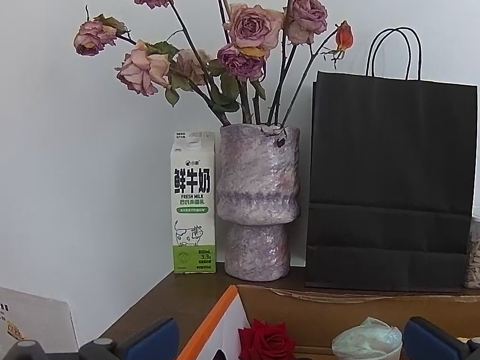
Operator: Set the gripper width for the milk carton: how wide is it?
(1) 2.8 in (2) 4.8 in (3) 8.0 in (4) 1.7 in
Robot: 1
Operator: What's the physical length of the milk carton?
(1) 9.2 in (2) 4.4 in (3) 19.6 in
Robot: 1
Operator: How far apart, point to point, are the tall black paper bag seen at (392, 181) and the crumpled pale bag seen at (369, 345)?
(1) 46.7 in (2) 11.8 in (3) 23.5 in
Robot: 2
Operator: depth check: the tall black paper bag seen at (392, 181) vs the crumpled pale bag seen at (369, 345), which is farther
(1) the tall black paper bag (2) the crumpled pale bag
Robot: 1
Operator: So how far away from us is the open cardboard box in this picture?
(1) 13.1 in (2) 22.3 in (3) 64.4 in (4) 37.9 in
Robot: 1
